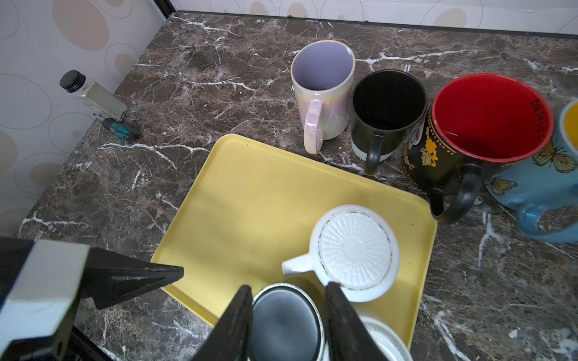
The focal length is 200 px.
After a vertical flip (top swapped with bottom), which half of the image would the red-lined mug at pixel (486, 125) be in, left or right?

Right.

To find the black mug at pixel (388, 95) in the image after spotting the red-lined mug at pixel (486, 125), should I look right or left?

Left.

